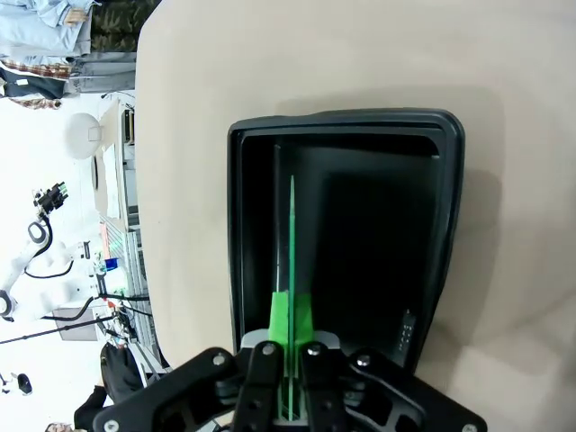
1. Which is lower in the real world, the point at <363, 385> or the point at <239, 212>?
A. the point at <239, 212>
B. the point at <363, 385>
A. the point at <239, 212>
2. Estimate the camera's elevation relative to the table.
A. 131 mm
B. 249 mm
A. 131 mm
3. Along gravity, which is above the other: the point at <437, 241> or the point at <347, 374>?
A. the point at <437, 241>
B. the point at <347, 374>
B. the point at <347, 374>
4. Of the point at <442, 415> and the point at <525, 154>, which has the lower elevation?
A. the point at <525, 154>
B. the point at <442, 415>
A. the point at <525, 154>
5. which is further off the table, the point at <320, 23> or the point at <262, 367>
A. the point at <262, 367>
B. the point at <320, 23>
A. the point at <262, 367>
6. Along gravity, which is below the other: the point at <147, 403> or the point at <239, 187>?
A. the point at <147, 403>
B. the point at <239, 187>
B. the point at <239, 187>
